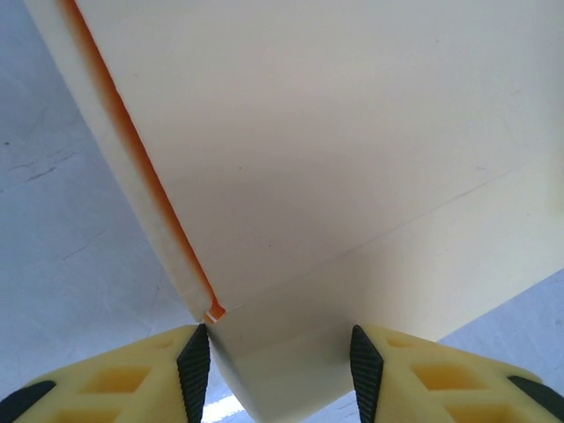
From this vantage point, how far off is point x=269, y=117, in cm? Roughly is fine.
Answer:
9 centimeters
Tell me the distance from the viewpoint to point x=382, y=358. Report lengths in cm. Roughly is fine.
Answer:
7 centimeters
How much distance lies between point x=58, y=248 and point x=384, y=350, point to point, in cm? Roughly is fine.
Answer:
10 centimeters
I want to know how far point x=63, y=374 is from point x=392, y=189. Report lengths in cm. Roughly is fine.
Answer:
9 centimeters
